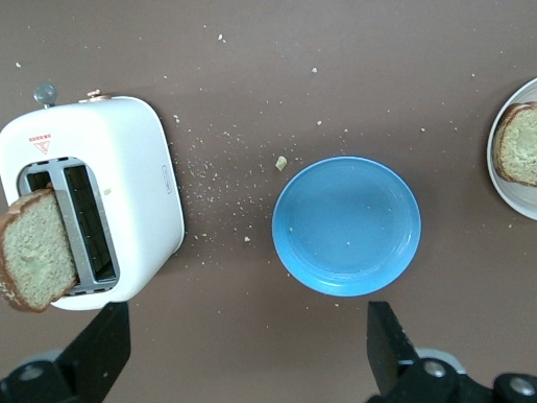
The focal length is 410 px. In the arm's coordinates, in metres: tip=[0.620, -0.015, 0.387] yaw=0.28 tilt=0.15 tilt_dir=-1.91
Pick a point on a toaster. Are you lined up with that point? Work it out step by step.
Toaster: pixel (99, 147)
Where the gripper would land: (294, 141)
Error right in the image ≈ -0.188 m
Error up in the image ≈ 0.023 m
Image right, in the arm's axes = (cos(yaw), sin(yaw)) = (cos(0.28), sin(0.28)) = (0.961, 0.276)
Image up, in the arm's axes = (-sin(yaw), cos(yaw)) = (-0.276, 0.961)
Move = error right × image right + error up × image up = -0.188 × (0.961, 0.276) + 0.023 × (-0.276, 0.961) = (-0.187, -0.030) m
Target = tip + move = (0.620, -0.015) + (-0.187, -0.030) = (0.433, -0.045) m
Length of the move = √((-0.187)² + (-0.030)²) = 0.189 m
Lined up (within 0.02 m)? 0.189 ≥ 0.02, so no
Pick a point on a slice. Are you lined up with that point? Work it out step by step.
Slice: pixel (27, 249)
Where the gripper would land: (294, 141)
Error right in the image ≈ -0.246 m
Error up in the image ≈ -0.066 m
Image right, in the arm's axes = (cos(yaw), sin(yaw)) = (cos(0.28), sin(0.28)) = (0.961, 0.276)
Image up, in the arm's axes = (-sin(yaw), cos(yaw)) = (-0.276, 0.961)
Move = error right × image right + error up × image up = -0.246 × (0.961, 0.276) + (-0.066) × (-0.276, 0.961) = (-0.218, -0.131) m
Target = tip + move = (0.620, -0.015) + (-0.218, -0.131) = (0.402, -0.146) m
Length of the move = √((-0.218)² + (-0.131)²) = 0.254 m
Lined up (within 0.02 m)? 0.254 ≥ 0.02, so no
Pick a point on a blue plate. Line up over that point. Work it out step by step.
Blue plate: pixel (347, 215)
Where the gripper would land: (294, 141)
Error right in the image ≈ 0.073 m
Error up in the image ≈ -0.102 m
Image right, in the arm's axes = (cos(yaw), sin(yaw)) = (cos(0.28), sin(0.28)) = (0.961, 0.276)
Image up, in the arm's axes = (-sin(yaw), cos(yaw)) = (-0.276, 0.961)
Move = error right × image right + error up × image up = 0.073 × (0.961, 0.276) + (-0.102) × (-0.276, 0.961) = (0.098, -0.078) m
Target = tip + move = (0.620, -0.015) + (0.098, -0.078) = (0.718, -0.093) m
Length of the move = √(0.098² + (-0.078)²) = 0.125 m
Lined up before the move (within 0.02 m)? 0.125 ≥ 0.02, so no
